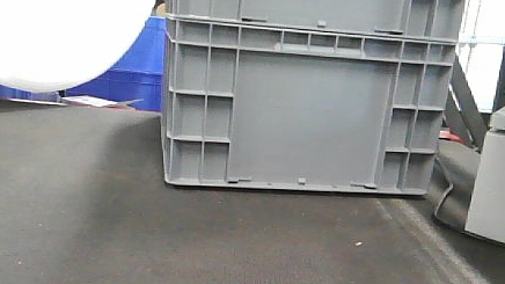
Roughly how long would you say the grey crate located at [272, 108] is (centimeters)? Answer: 40.2 cm
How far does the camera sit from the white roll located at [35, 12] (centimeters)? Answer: 120.4 cm
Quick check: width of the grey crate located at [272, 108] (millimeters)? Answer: 229 mm
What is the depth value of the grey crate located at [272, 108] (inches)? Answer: 32.5 in
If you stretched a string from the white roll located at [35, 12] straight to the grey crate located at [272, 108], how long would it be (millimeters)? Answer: 661 mm
